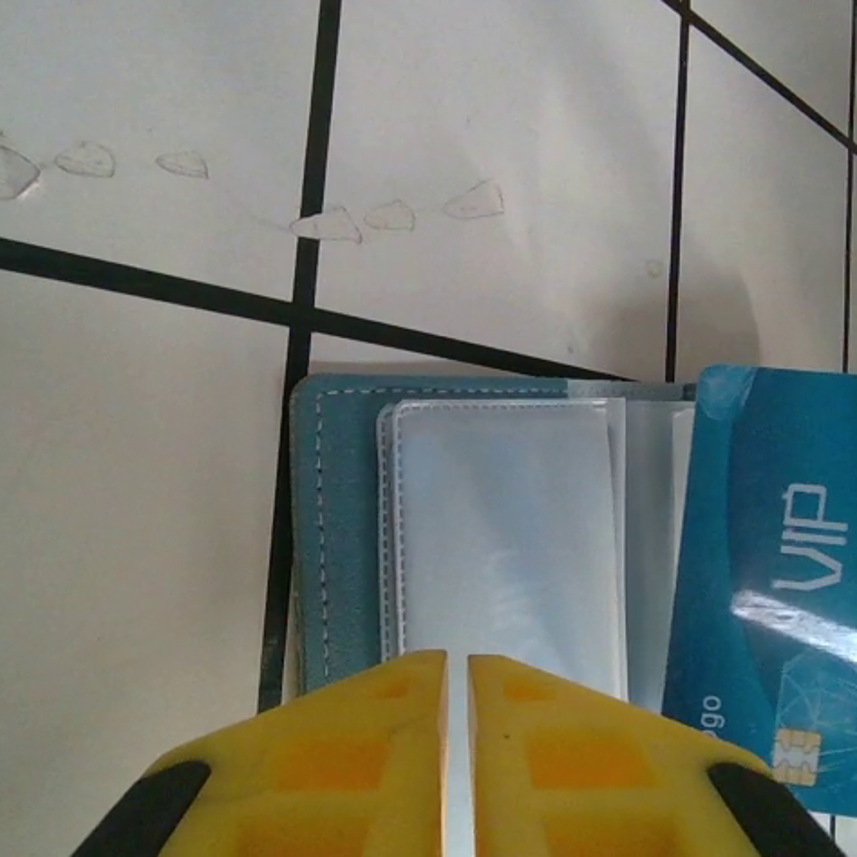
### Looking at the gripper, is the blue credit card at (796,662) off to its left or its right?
right

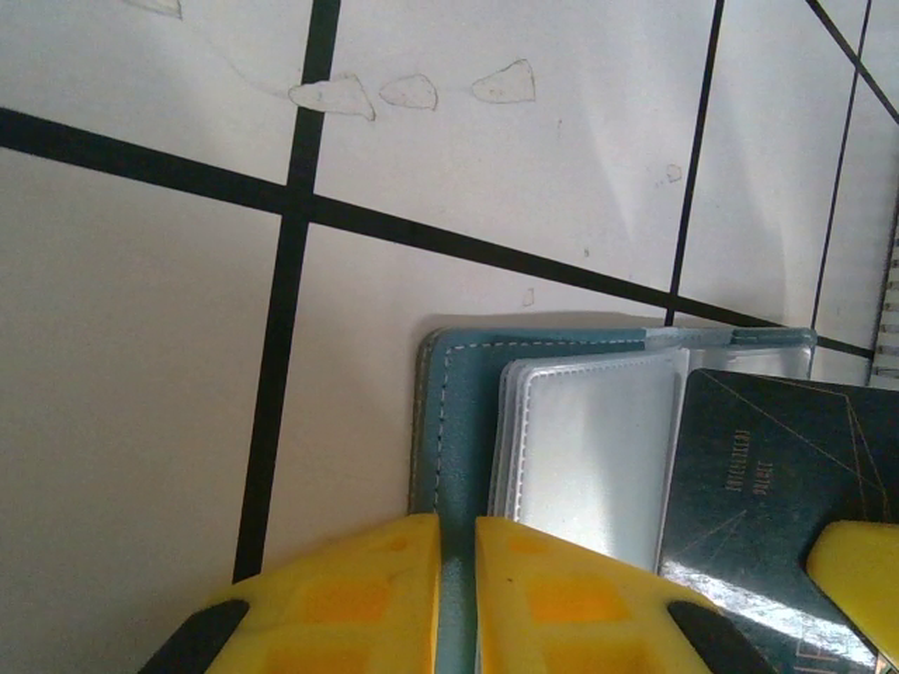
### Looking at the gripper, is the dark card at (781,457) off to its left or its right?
right

